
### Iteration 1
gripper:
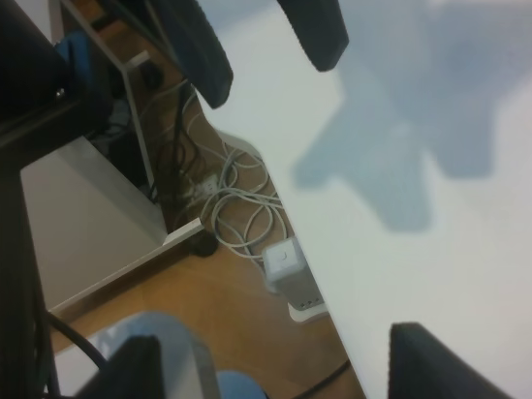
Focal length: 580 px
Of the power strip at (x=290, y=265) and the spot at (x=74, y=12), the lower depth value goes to the power strip at (x=290, y=265).
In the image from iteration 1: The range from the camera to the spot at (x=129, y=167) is 107.2 cm.
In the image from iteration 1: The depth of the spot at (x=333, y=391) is 82.3 cm.

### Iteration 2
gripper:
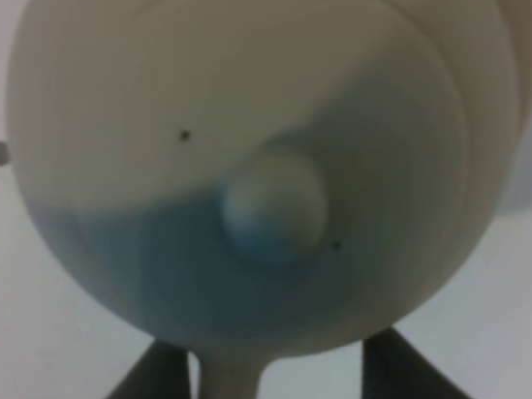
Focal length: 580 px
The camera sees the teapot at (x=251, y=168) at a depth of 8.1 cm.
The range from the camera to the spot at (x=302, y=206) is 8.2 cm.

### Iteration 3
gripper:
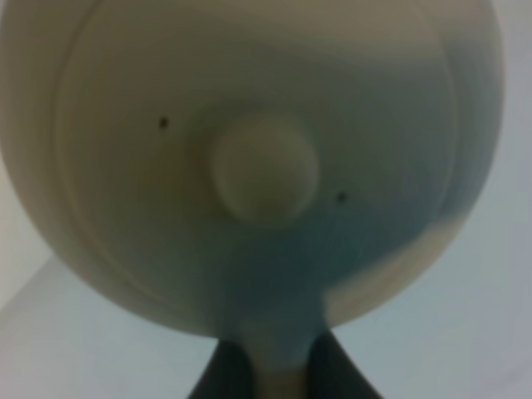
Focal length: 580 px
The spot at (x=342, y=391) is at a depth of 9.0 cm.
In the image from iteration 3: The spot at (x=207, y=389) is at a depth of 9.3 cm.
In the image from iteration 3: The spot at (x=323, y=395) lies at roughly 9.2 cm from the camera.
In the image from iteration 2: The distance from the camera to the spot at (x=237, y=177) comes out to 8.1 cm.
